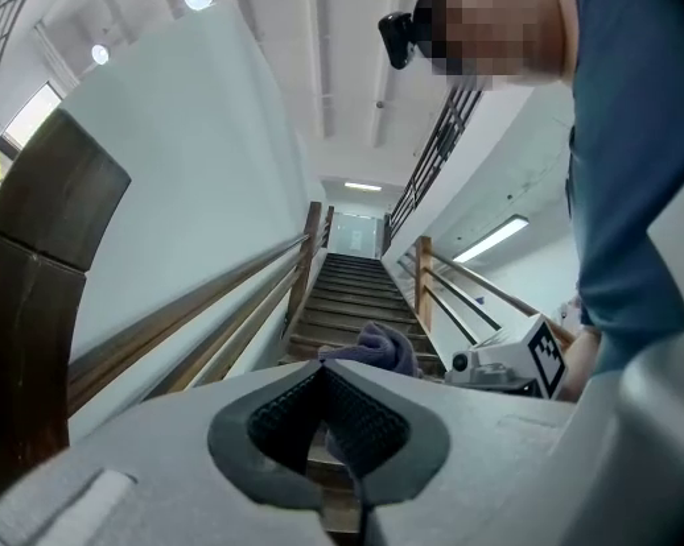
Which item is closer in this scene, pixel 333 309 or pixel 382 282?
pixel 333 309

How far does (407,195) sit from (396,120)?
92.57 inches

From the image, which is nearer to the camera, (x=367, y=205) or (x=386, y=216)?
(x=386, y=216)

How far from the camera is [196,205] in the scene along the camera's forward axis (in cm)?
49.8

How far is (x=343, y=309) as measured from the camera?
202.9 cm

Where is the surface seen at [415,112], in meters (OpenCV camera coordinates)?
(1.732, -3.641, 3.678)

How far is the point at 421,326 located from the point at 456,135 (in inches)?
79.11

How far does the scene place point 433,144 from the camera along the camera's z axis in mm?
2323

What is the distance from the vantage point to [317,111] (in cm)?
399.7

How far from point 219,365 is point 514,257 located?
318.6 cm

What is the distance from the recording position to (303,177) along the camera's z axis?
173.6 centimetres

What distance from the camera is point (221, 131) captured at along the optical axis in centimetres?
51.3

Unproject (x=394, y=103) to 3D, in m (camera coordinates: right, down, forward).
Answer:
(1.224, -3.770, 3.567)

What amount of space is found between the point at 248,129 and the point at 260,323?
97.1cm

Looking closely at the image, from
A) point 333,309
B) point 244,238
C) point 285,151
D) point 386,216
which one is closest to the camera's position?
point 244,238

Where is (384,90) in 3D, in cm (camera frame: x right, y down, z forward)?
(97.7, -387.4, 328.7)

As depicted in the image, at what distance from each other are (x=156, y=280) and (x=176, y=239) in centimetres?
12.6

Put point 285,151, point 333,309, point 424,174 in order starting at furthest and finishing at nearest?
point 424,174, point 333,309, point 285,151

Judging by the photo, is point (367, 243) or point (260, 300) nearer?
point (260, 300)

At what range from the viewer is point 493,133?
38.99 inches

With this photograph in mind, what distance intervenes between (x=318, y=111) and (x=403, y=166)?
8.580 ft

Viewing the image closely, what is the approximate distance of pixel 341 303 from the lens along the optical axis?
211.6cm

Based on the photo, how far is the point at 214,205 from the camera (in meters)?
0.59
